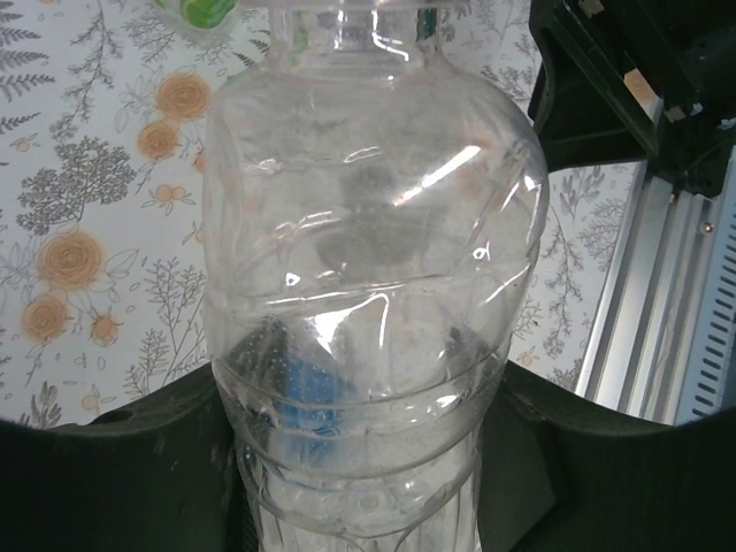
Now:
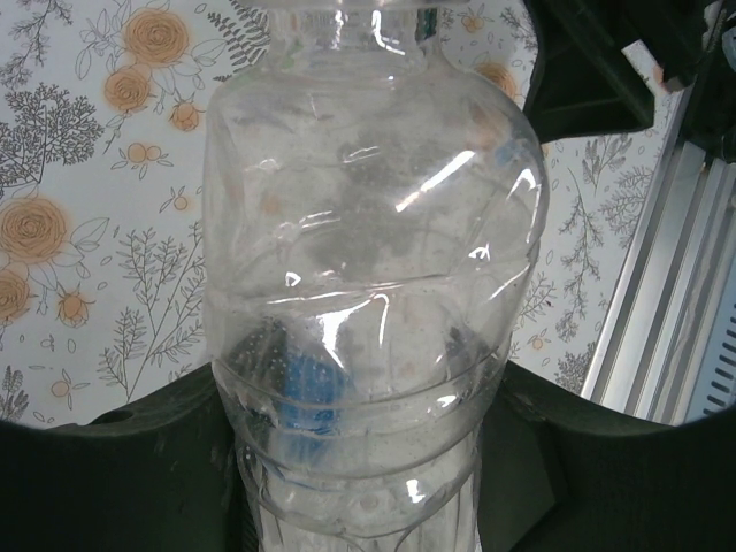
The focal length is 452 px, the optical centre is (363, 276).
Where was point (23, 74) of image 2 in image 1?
[71, 129]
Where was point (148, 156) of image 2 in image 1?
[174, 196]
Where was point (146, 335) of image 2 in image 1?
[168, 353]
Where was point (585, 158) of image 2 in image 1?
[562, 191]
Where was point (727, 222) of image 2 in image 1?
[697, 247]
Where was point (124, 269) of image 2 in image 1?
[150, 294]
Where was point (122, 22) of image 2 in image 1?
[155, 85]
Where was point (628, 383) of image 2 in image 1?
[616, 396]
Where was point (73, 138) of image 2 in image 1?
[109, 182]
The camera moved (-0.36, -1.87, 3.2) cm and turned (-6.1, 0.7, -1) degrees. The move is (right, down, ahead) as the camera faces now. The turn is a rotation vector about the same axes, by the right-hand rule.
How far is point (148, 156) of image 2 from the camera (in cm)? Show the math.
Match in image 1: (174, 196)
Lens distortion: small
Corrected for the turn = (174, 196) rotated by (6.1, -0.7, 1) degrees = (164, 141)
Shift in x = 164 − 148 = 16 px
Pixels from centre = 164 − 363 = -199 px
Depth = (focal length × move right − pixels from centre × move ahead) / shift = (452 × (-0.36) − (-199) × 3.2) / 16 = (-162.72 − (-636.8)) / 16 = 474.08 / 16 = 29.6 cm
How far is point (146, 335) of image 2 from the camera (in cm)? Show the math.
Match in image 1: (168, 353)
Lens distortion: small
Corrected for the turn = (168, 353) rotated by (6.1, -0.7, 1) degrees = (163, 301)
Shift in y = 301 − 335 = -34 px
Pixels from centre = 301 − 276 = 25 px
Depth = (focal length × move down − pixels from centre × move ahead) / shift = (452 × (-1.87) − 25 × 3.2) / (-34) = (-845.24 − 80) / (-34) = -925.24 / (-34) = 27.2 cm
